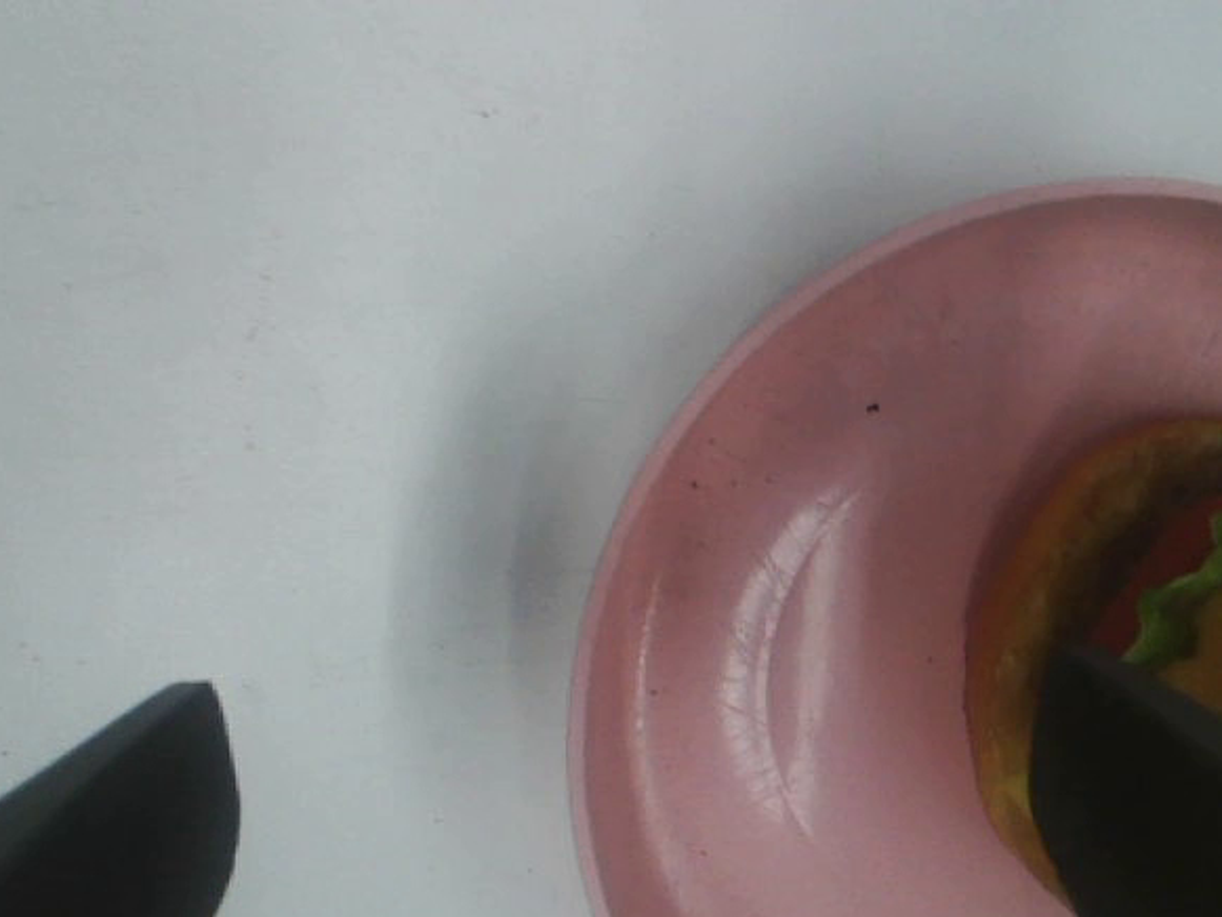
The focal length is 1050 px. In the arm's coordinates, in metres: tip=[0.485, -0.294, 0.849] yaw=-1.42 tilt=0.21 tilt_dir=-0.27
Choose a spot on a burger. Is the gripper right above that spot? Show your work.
Burger: pixel (1117, 571)
Going straight down, the gripper lands at: (560, 534)
Offset right in the picture: about 0.101 m
Offset up in the picture: about 0.000 m
Picture right, in the arm's axes = (cos(yaw), sin(yaw)) = (cos(-1.42), sin(-1.42)) = (0.150, -0.989)
Picture up, in the arm's axes = (-sin(yaw), cos(yaw)) = (0.989, 0.150)
Move = offset right * picture right + offset up * picture up = 0.101 * (0.150, -0.989) + 0.000 * (0.989, 0.150) = (0.015, -0.100) m
Goal = tip + move = (0.485, -0.294) + (0.015, -0.100) = (0.500, -0.394) m
Length of the move = sqrt(0.015^2 + (-0.100)^2) = 0.101 m
Lined up (within 0.02 m)? 0.101 >= 0.02, so no
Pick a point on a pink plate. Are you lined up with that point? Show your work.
Pink plate: pixel (781, 634)
Going straight down, the gripper lands at: (560, 534)
Offset right in the picture: about 0.046 m
Offset up in the picture: about -0.020 m
Picture right, in the arm's axes = (cos(yaw), sin(yaw)) = (cos(-1.42), sin(-1.42)) = (0.150, -0.989)
Picture up, in the arm's axes = (-sin(yaw), cos(yaw)) = (0.989, 0.150)
Move = offset right * picture right + offset up * picture up = 0.046 * (0.150, -0.989) + (-0.020) * (0.989, 0.150) = (-0.013, -0.048) m
Goal = tip + move = (0.485, -0.294) + (-0.013, -0.048) = (0.472, -0.342) m
Length of the move = sqrt((-0.013)^2 + (-0.048)^2) = 0.050 m
Lined up (within 0.02 m)? 0.050 >= 0.02, so no
